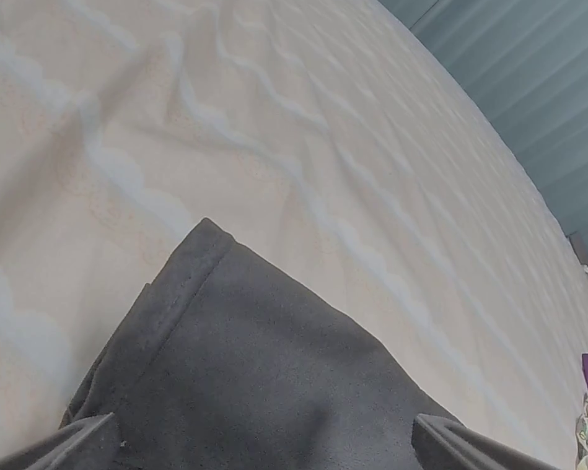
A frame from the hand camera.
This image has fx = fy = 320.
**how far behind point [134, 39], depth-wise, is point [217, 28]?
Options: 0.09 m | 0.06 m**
0.06 m

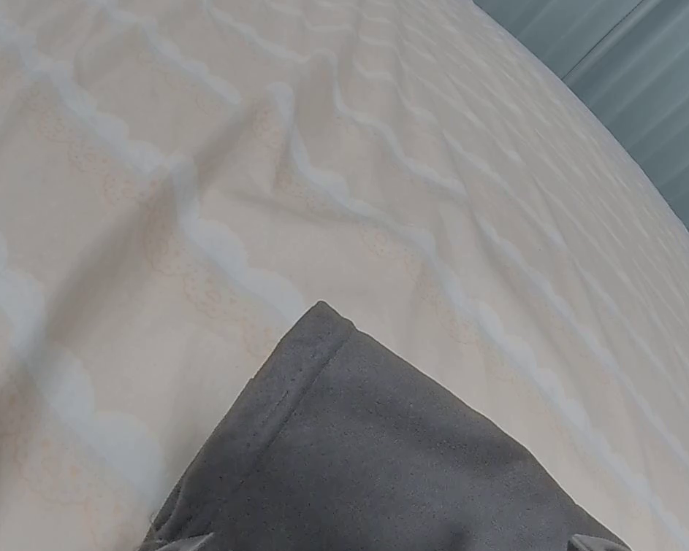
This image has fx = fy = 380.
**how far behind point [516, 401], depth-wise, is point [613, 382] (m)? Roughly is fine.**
0.05 m

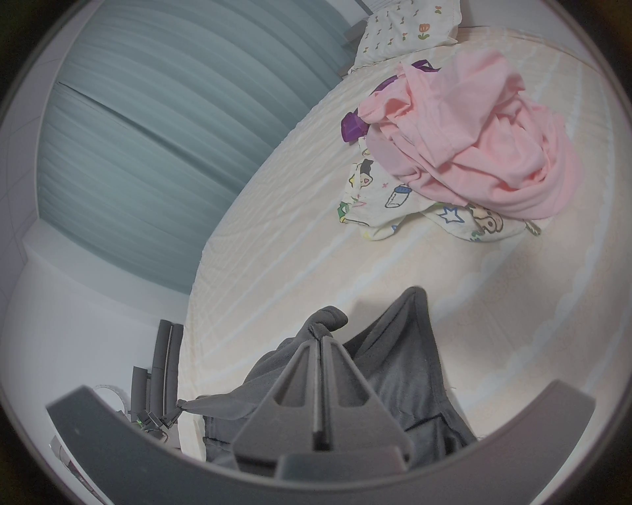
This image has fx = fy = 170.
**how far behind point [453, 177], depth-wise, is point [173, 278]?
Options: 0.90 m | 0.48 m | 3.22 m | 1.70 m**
1.70 m

